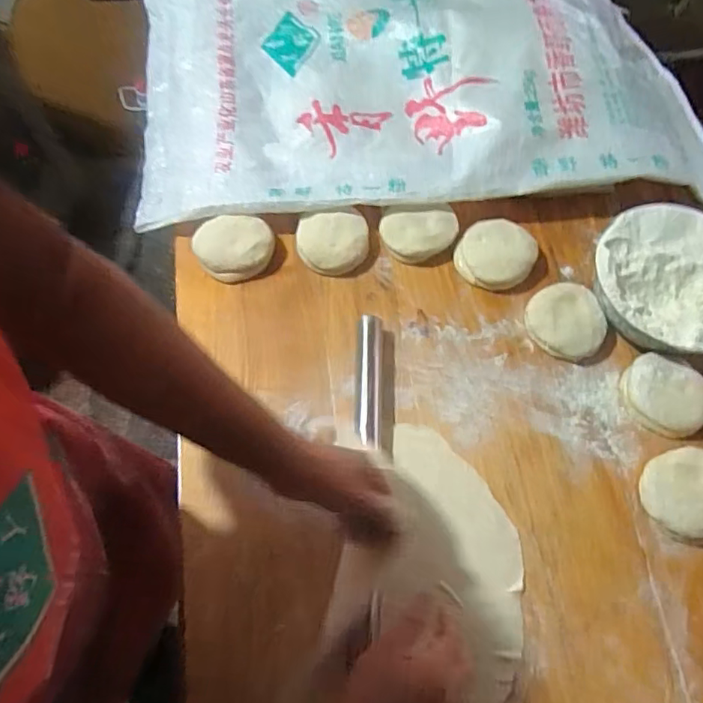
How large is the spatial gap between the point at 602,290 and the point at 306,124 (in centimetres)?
46.8

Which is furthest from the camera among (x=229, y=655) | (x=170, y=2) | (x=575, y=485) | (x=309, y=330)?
(x=170, y=2)

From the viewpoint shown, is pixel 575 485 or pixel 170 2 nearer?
pixel 575 485

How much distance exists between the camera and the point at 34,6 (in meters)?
1.480

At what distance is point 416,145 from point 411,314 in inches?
10.01

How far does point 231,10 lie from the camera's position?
86.2 cm

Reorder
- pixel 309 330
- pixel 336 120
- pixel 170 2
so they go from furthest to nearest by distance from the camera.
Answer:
1. pixel 170 2
2. pixel 336 120
3. pixel 309 330

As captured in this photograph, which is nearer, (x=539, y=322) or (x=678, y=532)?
(x=678, y=532)

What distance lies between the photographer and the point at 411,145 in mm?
771

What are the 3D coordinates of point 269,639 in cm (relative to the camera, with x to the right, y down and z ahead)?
(-8.5, 30.0, 56.7)

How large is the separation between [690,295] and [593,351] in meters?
0.130

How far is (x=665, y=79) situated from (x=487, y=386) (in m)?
0.652

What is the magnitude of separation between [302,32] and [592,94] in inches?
17.62

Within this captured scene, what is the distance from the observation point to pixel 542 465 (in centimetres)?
63.2

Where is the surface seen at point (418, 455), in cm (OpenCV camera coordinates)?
(7.7, 11.9, 62.4)

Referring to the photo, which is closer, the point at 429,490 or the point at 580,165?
the point at 429,490

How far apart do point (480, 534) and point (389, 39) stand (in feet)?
2.349

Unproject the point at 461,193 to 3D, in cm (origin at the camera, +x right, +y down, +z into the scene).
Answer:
(14.3, -20.6, 71.1)

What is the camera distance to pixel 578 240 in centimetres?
75.7

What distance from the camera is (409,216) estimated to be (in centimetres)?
73.1

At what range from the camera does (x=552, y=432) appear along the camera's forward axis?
2.120ft

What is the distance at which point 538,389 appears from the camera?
2.184 feet

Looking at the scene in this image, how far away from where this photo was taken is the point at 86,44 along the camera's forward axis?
1560 mm
